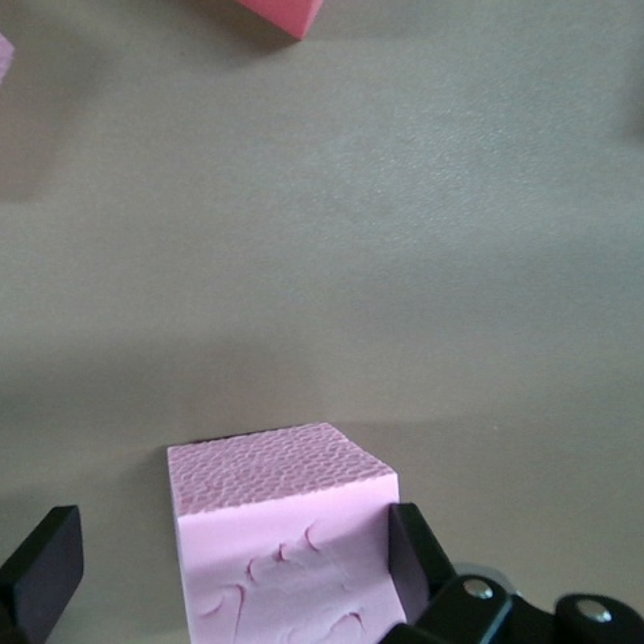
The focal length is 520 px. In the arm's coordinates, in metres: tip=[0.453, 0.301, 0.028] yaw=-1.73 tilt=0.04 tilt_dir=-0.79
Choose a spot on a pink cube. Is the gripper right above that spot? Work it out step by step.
Pink cube: at (286, 538)
Going straight down, the gripper lands at: (234, 513)
Offset right in the picture ~ 0.015 m
Offset up in the picture ~ 0.003 m
Picture right, in the arm's axes = (cos(yaw), sin(yaw)) = (cos(-1.73), sin(-1.73)) = (-0.159, -0.987)
Picture up, in the arm's axes = (-sin(yaw), cos(yaw)) = (0.987, -0.159)
Move = offset right * picture right + offset up * picture up = 0.015 * (-0.159, -0.987) + 0.003 * (0.987, -0.159) = (0.001, -0.015) m
Goal = tip + move = (0.453, 0.301) + (0.001, -0.015) = (0.454, 0.286) m
Distance to move = sqrt(0.001**2 + (-0.015)**2) = 0.015 m
Lined up (within 0.02 m)? 0.015 < 0.02, so yes
